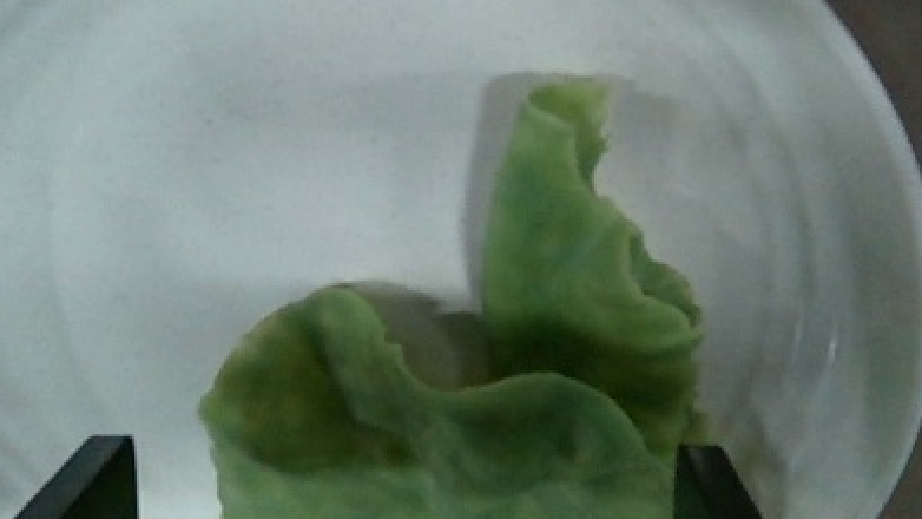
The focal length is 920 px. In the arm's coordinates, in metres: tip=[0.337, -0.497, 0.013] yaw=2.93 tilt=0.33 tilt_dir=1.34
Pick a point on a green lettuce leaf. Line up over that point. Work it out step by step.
Green lettuce leaf: at (461, 484)
Spot straight below the gripper: (409, 463)
Offset right in the image ≈ 0.009 m
Offset up in the image ≈ -0.004 m
Image right, in the arm's axes = (cos(yaw), sin(yaw)) = (cos(2.93), sin(2.93)) = (-0.978, 0.210)
Image up, in the arm's axes = (-sin(yaw), cos(yaw)) = (-0.210, -0.978)
Move = offset right × image right + offset up × image up = 0.009 × (-0.978, 0.210) + (-0.004) × (-0.210, -0.978) = (-0.008, 0.006) m
Target = tip + move = (0.337, -0.497) + (-0.008, 0.006) = (0.329, -0.491) m
Length of the move = √((-0.008)² + 0.006²) = 0.010 m
Lined up to begin with (within 0.02 m)? 0.010 < 0.02, so yes
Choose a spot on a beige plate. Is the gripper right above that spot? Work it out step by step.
Beige plate: at (128, 109)
Spot straight below the gripper: (409, 463)
Offset right in the image ≈ -0.045 m
Offset up in the image ≈ 0.067 m
Image right, in the arm's axes = (cos(yaw), sin(yaw)) = (cos(2.93), sin(2.93)) = (-0.978, 0.210)
Image up, in the arm's axes = (-sin(yaw), cos(yaw)) = (-0.210, -0.978)
Move = offset right × image right + offset up × image up = -0.045 × (-0.978, 0.210) + 0.067 × (-0.210, -0.978) = (0.030, -0.075) m
Target = tip + move = (0.337, -0.497) + (0.030, -0.075) = (0.367, -0.572) m
Length of the move = √(0.030² + (-0.075)²) = 0.081 m
Lined up (within 0.02 m)? 0.081 ≥ 0.02, so no
